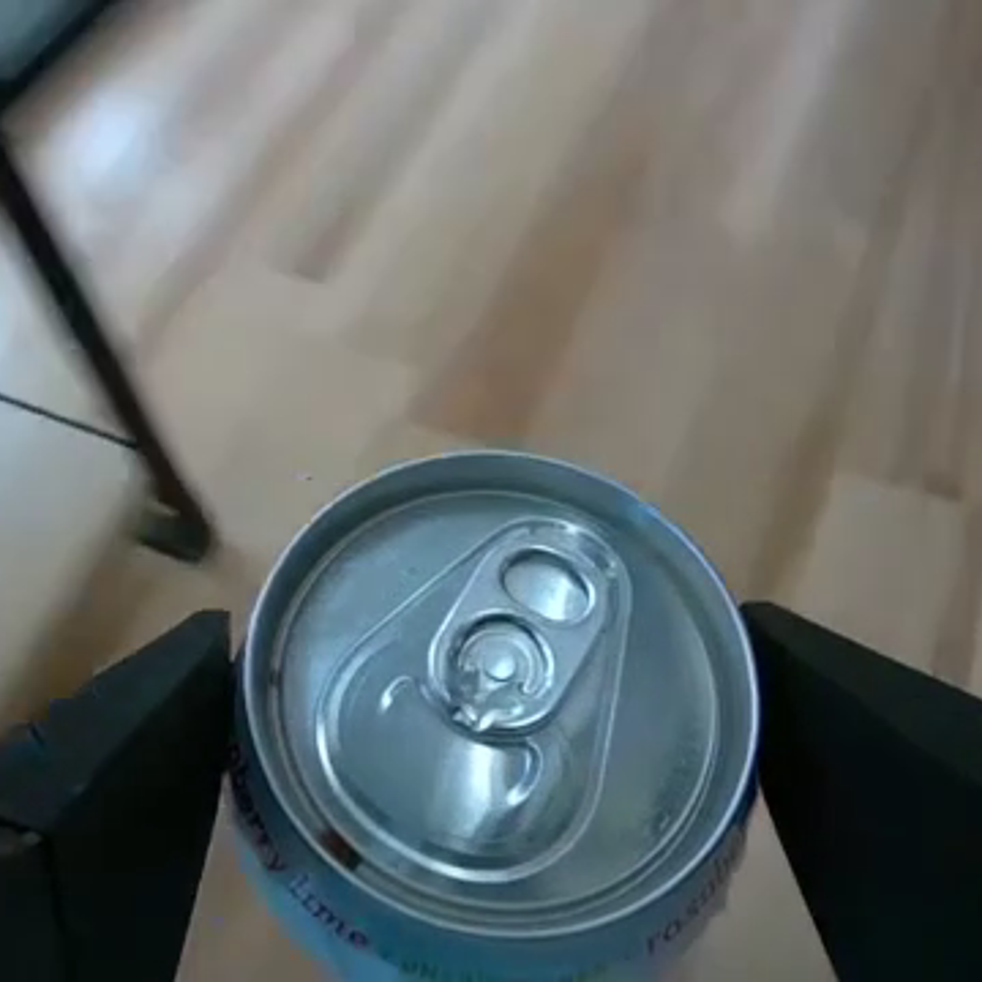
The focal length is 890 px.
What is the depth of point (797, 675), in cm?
8.7
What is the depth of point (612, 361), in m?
0.287
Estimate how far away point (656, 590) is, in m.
0.099
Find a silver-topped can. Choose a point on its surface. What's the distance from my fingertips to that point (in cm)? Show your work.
Where the fingertips would meet: pixel (486, 653), depth ≈ 11.0 cm
Silver-topped can: pixel (492, 767), depth ≈ 8.9 cm
Ahead = object depth − fingertip depth = 8.9 − 11.0 = -2.1 cm
Right of the fingertips ≈ -0.1 cm
Down from the fingertips ≈ 0.8 cm
Distance = √(ahead² + right² + down²) = √((-2.1)² + (-0.1)² + 0.8²) = 2.2 cm
